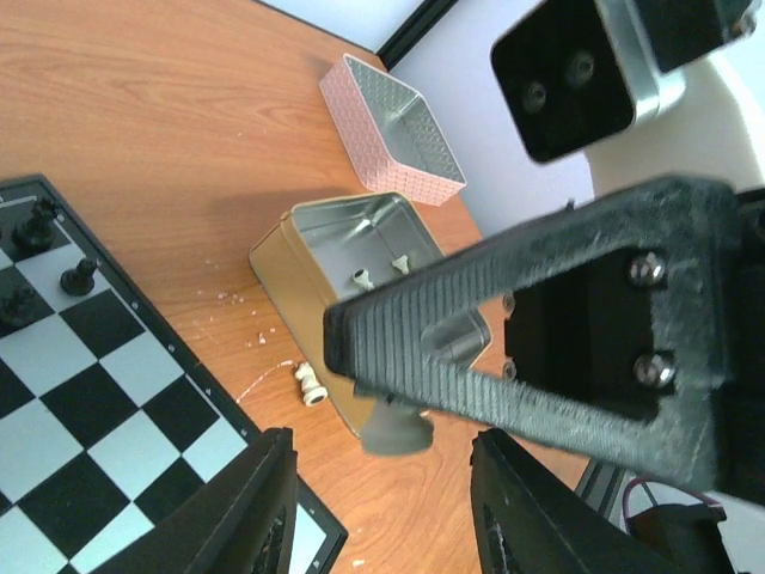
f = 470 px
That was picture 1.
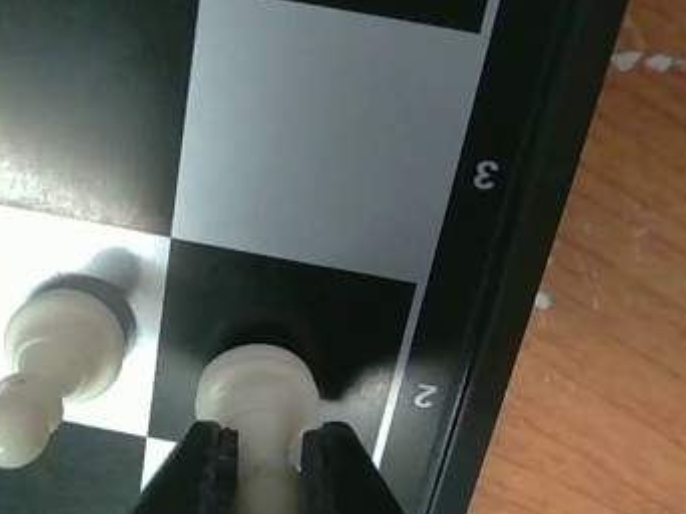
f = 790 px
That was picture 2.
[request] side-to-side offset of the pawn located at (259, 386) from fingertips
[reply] 0.2 cm to the left
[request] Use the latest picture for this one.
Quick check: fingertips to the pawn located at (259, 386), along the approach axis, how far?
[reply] 0.5 cm
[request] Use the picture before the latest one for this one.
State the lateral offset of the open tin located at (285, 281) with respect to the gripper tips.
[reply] 7.4 cm to the left
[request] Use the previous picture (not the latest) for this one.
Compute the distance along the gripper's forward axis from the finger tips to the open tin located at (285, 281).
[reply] 24.6 cm
